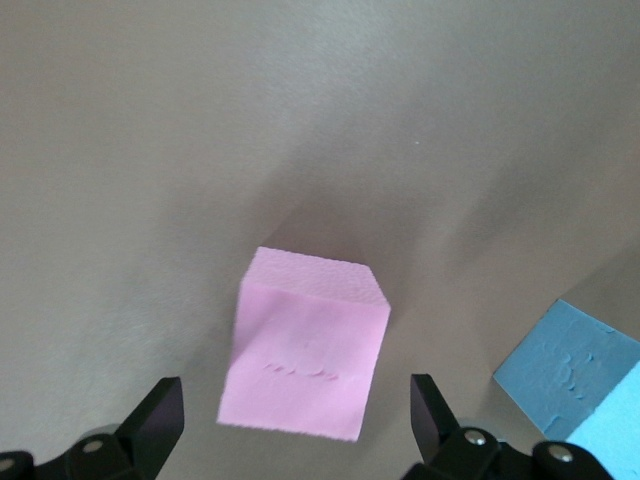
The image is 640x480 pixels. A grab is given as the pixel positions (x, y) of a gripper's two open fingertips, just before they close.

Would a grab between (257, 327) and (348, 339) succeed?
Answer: No

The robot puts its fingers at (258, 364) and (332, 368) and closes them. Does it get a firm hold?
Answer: No

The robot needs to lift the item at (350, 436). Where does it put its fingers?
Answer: [[218, 319], [384, 346]]

